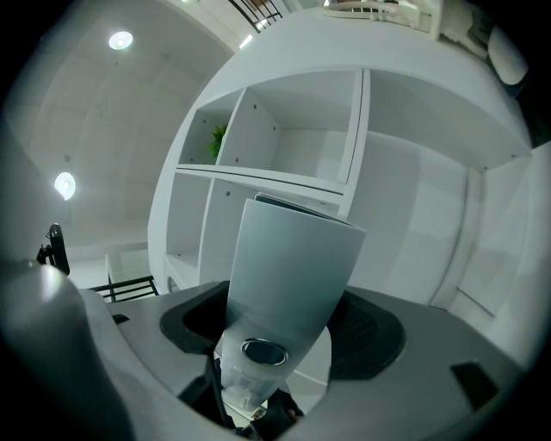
Q1. For this image, is pixel (169, 170) less than 200 centimetres away from the camera? True or false?
A1. True.

Q2. Compared with pixel (271, 217), is pixel (260, 152) farther from the camera? True or false?
A2. True.

Q3. Measure how far pixel (271, 217) and pixel (216, 142) are from each other.
A3. 48.8 centimetres.

Q4. the camera and pixel (287, 135) more than 60 centimetres apart? True or false?
A4. False.

